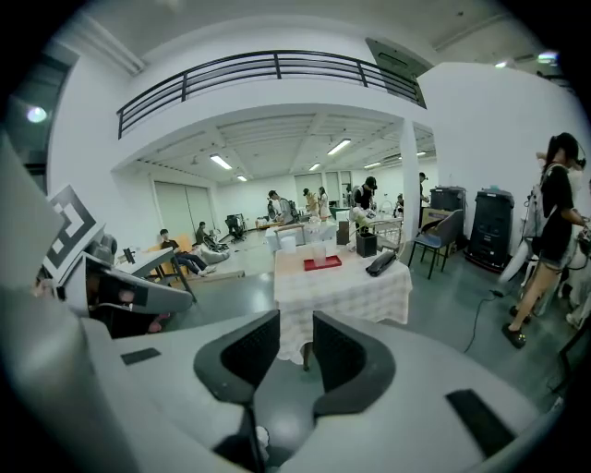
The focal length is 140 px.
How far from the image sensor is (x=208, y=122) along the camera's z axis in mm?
1621

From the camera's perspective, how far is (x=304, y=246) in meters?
1.065

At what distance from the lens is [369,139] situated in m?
3.198

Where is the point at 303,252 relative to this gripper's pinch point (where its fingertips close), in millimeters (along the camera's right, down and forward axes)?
(59, 27, 837)

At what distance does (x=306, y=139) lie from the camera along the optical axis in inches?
113.19

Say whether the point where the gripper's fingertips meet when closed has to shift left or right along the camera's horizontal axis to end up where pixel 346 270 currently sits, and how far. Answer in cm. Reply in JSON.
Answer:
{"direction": "right", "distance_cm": 25.0}

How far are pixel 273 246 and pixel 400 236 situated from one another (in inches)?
94.68

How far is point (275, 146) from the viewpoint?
129.88 inches

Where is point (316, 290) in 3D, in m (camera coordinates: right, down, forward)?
(0.081, 0.197, 0.532)

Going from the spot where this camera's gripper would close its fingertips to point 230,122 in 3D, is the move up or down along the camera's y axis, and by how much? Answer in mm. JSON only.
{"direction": "up", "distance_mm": 2090}

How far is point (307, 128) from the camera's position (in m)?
2.564

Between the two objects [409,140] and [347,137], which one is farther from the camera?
[347,137]

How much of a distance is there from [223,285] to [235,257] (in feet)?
5.627

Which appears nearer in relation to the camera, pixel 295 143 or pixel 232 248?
pixel 295 143

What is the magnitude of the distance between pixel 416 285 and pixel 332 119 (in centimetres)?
326.0

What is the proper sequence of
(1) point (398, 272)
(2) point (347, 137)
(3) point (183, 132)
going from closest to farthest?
1. (1) point (398, 272)
2. (3) point (183, 132)
3. (2) point (347, 137)

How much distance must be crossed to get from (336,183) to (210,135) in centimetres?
455.6

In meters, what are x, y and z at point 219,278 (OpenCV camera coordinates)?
(-1.376, 0.677, 2.284)

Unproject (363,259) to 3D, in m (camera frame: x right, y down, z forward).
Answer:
(0.365, 0.098, 0.707)

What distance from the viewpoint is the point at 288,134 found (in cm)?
273.1

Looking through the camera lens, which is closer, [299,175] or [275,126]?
[275,126]

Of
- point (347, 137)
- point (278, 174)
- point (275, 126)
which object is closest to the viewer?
point (275, 126)

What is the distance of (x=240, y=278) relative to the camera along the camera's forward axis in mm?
2186

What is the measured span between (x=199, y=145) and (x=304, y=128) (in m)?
2.266

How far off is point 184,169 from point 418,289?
5609 mm

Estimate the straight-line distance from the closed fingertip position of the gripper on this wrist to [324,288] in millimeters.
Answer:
465

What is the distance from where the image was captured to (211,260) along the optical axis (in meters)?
3.349
